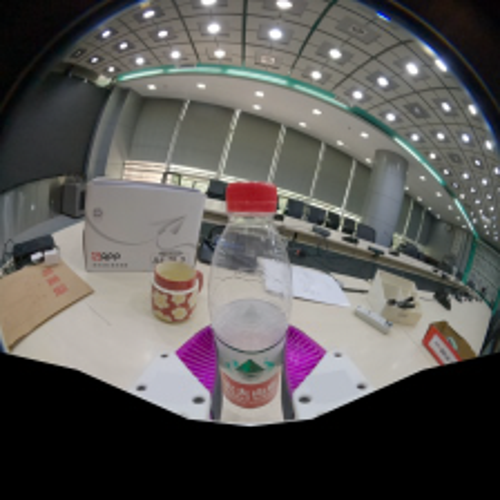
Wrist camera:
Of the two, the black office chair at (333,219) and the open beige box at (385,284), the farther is the black office chair.
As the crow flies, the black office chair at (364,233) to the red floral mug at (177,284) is 3.854 metres.
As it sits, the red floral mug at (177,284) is 0.090 metres tall.
